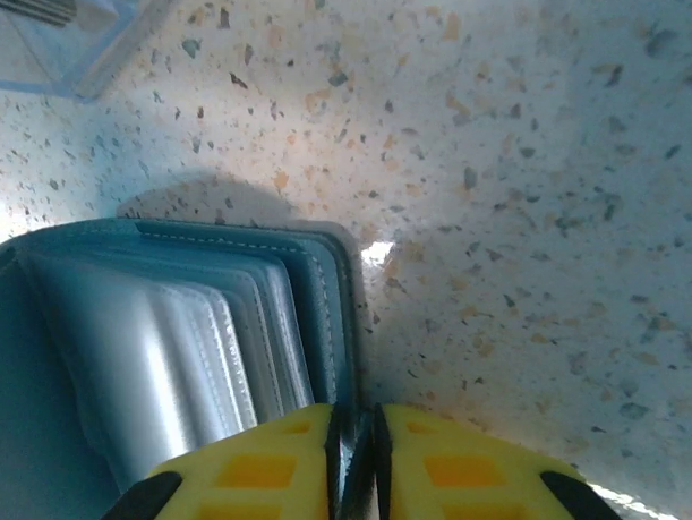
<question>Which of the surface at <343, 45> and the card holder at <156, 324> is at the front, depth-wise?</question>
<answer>The surface at <343, 45>, I think.</answer>
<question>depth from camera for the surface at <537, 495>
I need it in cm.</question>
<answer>Roughly 5.7 centimeters.</answer>
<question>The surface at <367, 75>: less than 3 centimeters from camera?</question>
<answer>no</answer>
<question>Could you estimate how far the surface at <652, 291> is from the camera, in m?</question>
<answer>Looks like 0.060 meters.</answer>
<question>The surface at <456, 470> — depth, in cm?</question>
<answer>It's about 7.0 centimeters away.</answer>
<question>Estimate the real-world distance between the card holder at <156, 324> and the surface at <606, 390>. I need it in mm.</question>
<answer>Around 85 millimeters, point to point.</answer>
